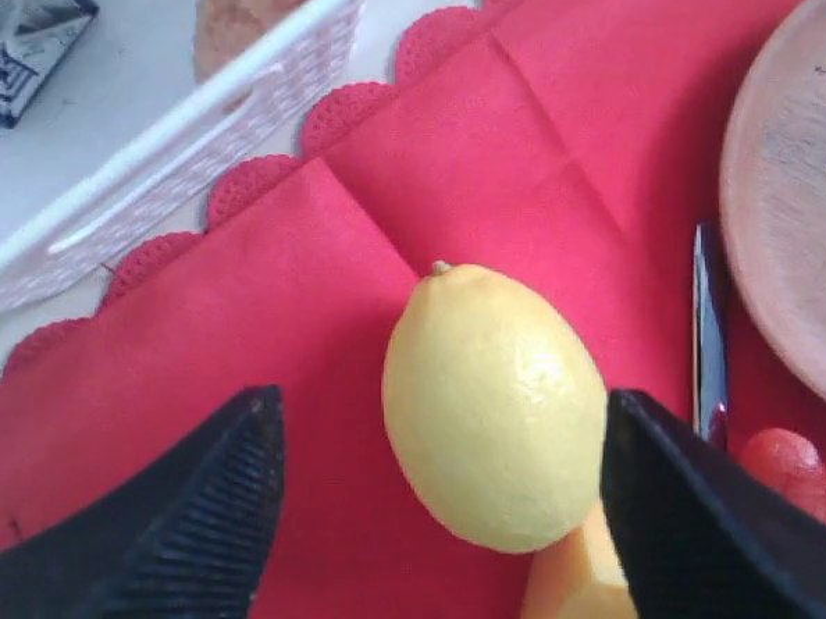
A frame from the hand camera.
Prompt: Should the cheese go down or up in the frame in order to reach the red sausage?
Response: up

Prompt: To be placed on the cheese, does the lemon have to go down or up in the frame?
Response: down

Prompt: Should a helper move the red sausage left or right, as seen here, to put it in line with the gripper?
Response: left

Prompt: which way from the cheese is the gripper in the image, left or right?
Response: left

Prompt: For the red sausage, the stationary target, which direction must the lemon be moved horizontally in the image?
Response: right

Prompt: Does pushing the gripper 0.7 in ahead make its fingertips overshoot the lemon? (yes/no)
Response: no

